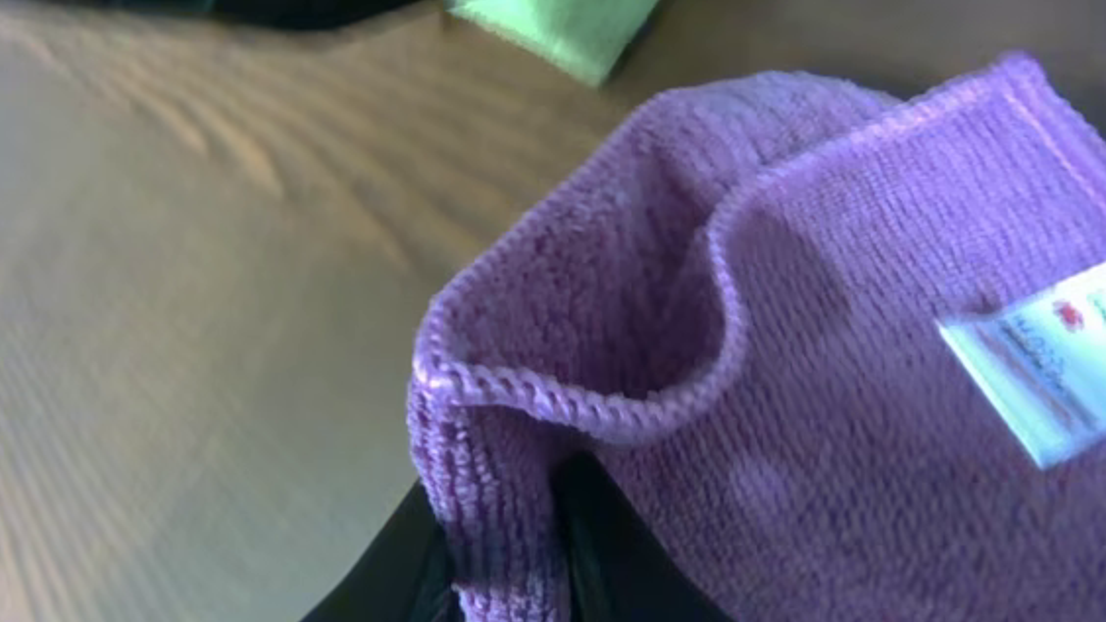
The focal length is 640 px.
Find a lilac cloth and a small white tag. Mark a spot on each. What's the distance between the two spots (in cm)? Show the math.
Lilac cloth: at (738, 258), depth ≈ 14.0 cm
Small white tag: at (1044, 352), depth ≈ 12.3 cm
Difference across the image ≈ 5.7 cm
Depth difference = 14.0 - 12.3 = 1.7 cm
Total distance = √(difference across the image² + depth difference²) = √(5.7² + 1.7²) = 5.9 cm
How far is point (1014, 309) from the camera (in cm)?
12.7
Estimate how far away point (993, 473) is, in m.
0.120
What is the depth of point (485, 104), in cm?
22.1
